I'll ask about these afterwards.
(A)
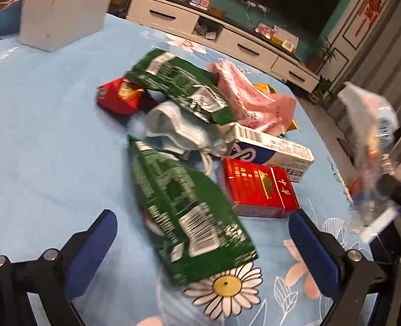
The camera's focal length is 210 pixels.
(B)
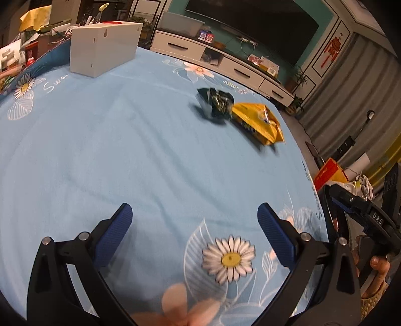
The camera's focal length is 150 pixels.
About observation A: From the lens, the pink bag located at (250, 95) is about 249 mm away.
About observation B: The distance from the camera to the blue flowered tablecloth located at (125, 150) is 184 mm.
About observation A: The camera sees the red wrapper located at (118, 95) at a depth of 197 mm.
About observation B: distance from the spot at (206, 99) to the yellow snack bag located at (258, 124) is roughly 114 mm
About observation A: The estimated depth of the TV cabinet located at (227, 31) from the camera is 1651 mm.
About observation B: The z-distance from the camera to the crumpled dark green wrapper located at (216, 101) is 272 mm.
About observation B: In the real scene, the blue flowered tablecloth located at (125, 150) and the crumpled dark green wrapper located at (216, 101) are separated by 186 mm, point to point.
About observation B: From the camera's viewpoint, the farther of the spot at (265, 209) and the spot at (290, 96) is the spot at (290, 96).
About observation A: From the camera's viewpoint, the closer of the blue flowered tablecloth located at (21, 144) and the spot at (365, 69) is the blue flowered tablecloth located at (21, 144).
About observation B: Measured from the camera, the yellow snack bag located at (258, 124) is 283 mm away.
